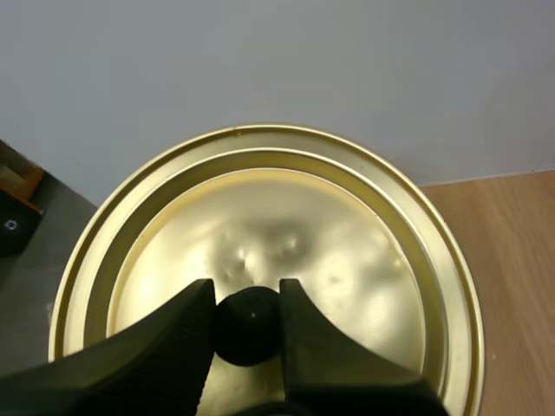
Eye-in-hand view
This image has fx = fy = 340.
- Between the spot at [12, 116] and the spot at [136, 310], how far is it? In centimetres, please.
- 36.0 centimetres.
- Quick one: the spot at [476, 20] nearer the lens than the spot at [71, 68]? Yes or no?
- Yes.
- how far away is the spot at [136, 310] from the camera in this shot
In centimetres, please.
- 15.1 centimetres.
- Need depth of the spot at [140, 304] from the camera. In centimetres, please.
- 15.1 centimetres.
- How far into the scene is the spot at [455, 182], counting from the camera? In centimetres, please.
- 42.3 centimetres.
